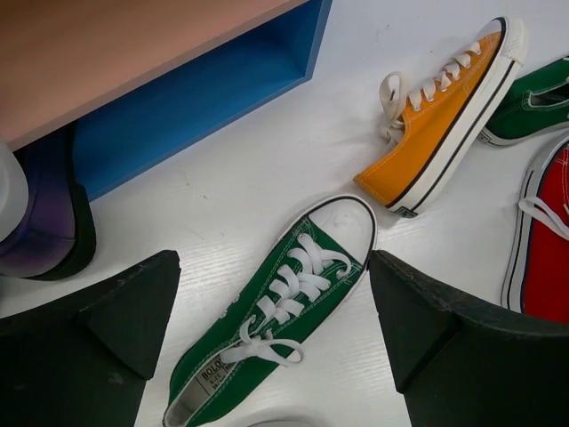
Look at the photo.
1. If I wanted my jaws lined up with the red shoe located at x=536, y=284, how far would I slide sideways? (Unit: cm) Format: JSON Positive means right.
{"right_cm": 25.2}
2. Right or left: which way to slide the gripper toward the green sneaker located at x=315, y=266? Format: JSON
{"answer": "right"}
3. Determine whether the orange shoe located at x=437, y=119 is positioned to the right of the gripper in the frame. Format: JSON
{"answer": true}
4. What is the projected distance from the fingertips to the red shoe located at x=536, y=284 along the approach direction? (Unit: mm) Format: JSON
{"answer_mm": 81}
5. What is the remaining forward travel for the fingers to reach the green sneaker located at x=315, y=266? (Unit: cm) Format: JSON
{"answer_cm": 8.1}
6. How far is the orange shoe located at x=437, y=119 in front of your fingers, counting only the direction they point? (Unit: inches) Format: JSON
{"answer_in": 8.0}
